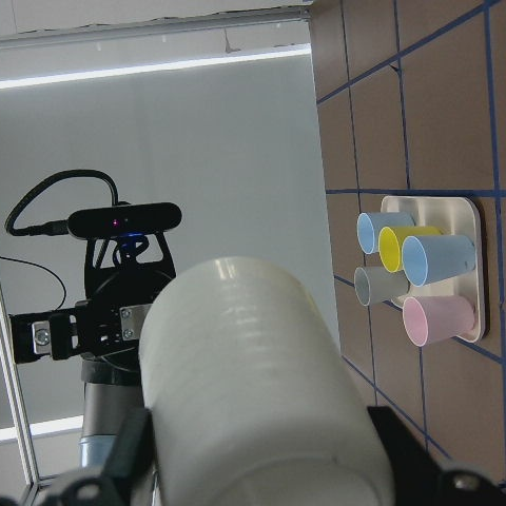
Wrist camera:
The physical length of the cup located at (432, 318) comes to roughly 10.3 cm.
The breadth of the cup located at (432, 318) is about 6.6 cm.
